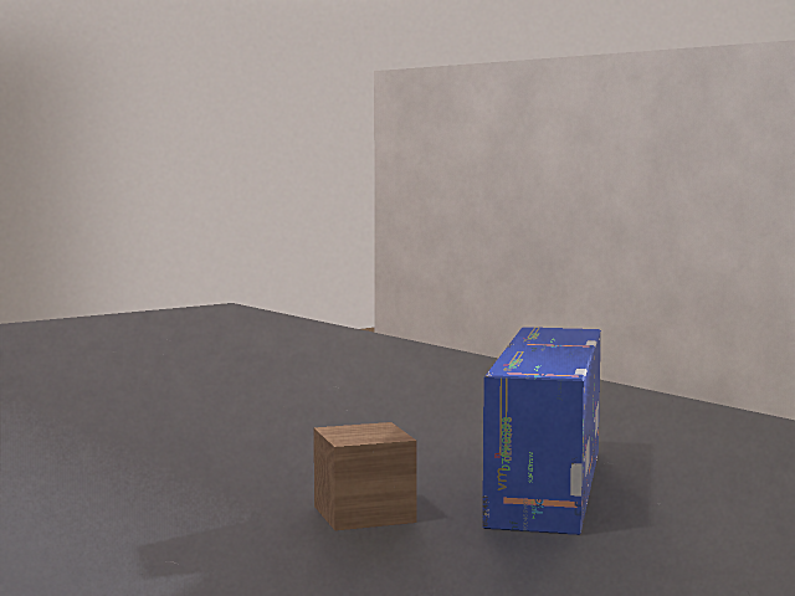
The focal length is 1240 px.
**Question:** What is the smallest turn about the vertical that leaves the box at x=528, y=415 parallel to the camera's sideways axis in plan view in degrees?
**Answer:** 78

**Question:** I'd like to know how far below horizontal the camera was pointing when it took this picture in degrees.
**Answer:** 7

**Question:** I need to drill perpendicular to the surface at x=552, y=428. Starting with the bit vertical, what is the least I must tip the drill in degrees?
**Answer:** 90

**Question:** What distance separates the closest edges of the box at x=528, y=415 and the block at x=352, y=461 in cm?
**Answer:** 3.0

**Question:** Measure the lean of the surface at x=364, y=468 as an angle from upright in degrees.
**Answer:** 0

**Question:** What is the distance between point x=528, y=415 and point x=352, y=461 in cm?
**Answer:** 7.9

